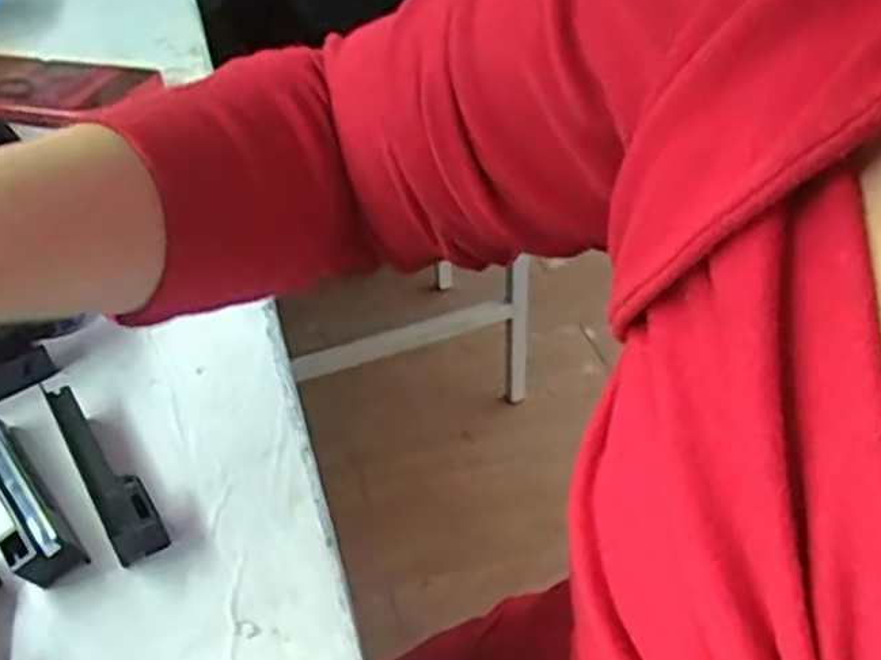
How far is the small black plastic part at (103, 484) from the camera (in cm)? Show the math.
Edges: (63, 385), (149, 557)
Real span ≈ 8.1 cm
Span in pixels = sqrt((149 - 63)^2 + (557 - 385)^2) = 192 px
Focal length ≈ 880 px
Distance from the camera = focal length * real span / span in pixels = 880 * 8.1 / 192 = 37.1 cm
